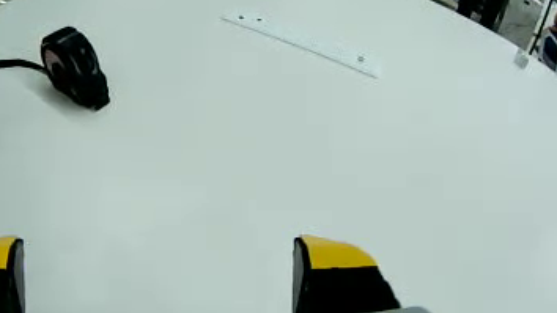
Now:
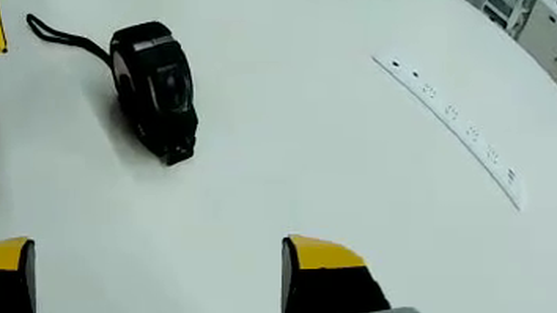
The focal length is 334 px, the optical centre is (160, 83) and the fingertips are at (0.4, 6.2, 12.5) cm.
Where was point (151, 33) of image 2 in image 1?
[65, 32]
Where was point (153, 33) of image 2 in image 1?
[66, 32]
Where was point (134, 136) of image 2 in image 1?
[70, 99]
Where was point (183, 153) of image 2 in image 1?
[103, 100]
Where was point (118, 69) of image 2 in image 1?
[50, 62]
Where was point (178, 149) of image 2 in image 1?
[99, 98]
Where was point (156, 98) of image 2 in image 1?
[78, 67]
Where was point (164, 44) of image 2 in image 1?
[74, 36]
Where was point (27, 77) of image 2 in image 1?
out of view
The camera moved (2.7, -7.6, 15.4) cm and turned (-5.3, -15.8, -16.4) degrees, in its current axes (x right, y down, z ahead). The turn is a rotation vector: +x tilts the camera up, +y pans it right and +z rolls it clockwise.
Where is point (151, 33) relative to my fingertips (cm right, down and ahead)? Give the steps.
Match in image 1: (65, 32)
Lens distortion: too large to triangulate
Estimated depth: about 24.9 cm
Right of the camera = (x - centre x) * depth / focal length = (151 - 160) * 24.9 / 334 = -0.7 cm
Down from the camera = (y - centre y) * depth / focal length = (33 - 83) * 24.9 / 334 = -3.7 cm
From the fingertips = (right, down, depth) - fingertips = (-0.7, -3.7, 24.9) - (0.4, 6.2, 12.5) = (-1.1, -9.9, 12.4) cm
Between the fingers? no
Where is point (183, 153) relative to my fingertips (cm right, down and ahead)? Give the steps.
Match in image 1: (103, 100)
Lens distortion: small
Corrected for the turn = (103, 100) rotated by (5.3, 15.8, 16.4) degrees = (197, 66)
Disparity in y = 66 - 153 = -87 px
Pixels from centre = 66 - 83 = -17 px
Depth = (focal length * move down - pixels from centre * move ahead) / disparity = (334 * (-7.6) - (-17) * 15.4) / (-87) = (-2538.4 - (-261.8)) / (-87) = -2276.6 / (-87) = 26.2 cm
Right of the camera = (x - centre x) * depth / focal length = (183 - 160) * 26.2 / 334 = 1.8 cm
Down from the camera = (y - centre y) * depth / focal length = (153 - 83) * 26.2 / 334 = 5.5 cm
From the fingertips = (right, down, depth) - fingertips = (1.8, 5.5, 26.2) - (0.4, 6.2, 12.5) = (1.4, -0.7, 13.7) cm
Between the fingers? no
